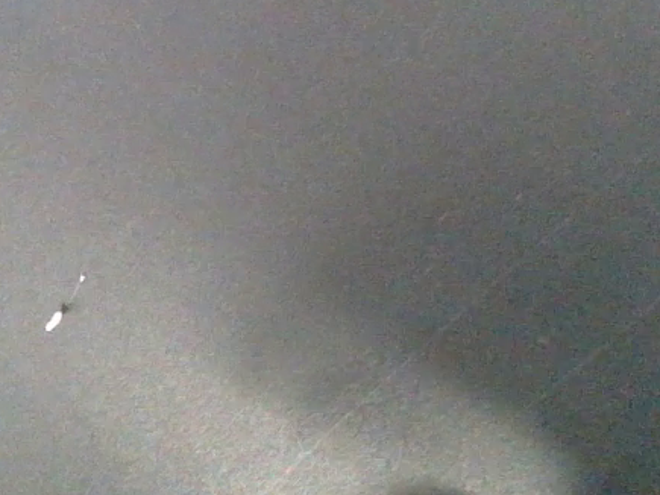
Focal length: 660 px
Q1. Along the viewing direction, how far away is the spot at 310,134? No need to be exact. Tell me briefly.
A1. The range from the camera to the spot at 310,134 is 6 in.

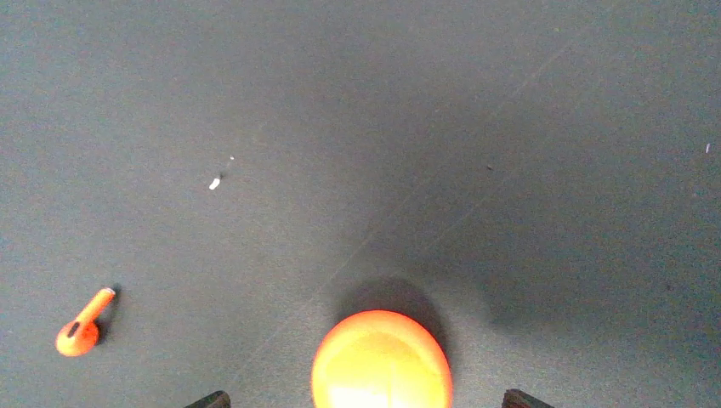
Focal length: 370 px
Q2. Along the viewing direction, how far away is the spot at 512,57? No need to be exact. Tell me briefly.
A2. The range from the camera to the spot at 512,57 is 6 in.

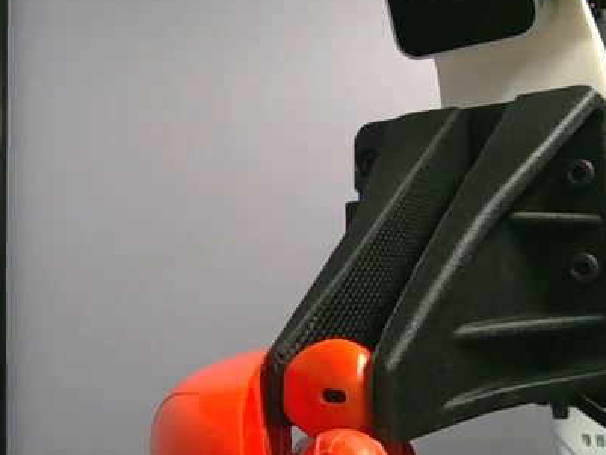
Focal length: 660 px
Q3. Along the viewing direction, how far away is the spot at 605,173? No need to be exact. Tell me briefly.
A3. The range from the camera to the spot at 605,173 is 5 in.

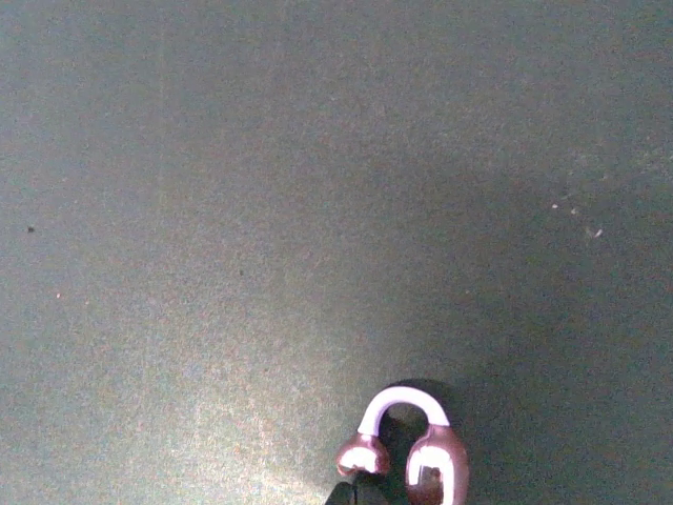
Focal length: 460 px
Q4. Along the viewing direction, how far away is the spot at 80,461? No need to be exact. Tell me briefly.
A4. The range from the camera to the spot at 80,461 is 5 in.

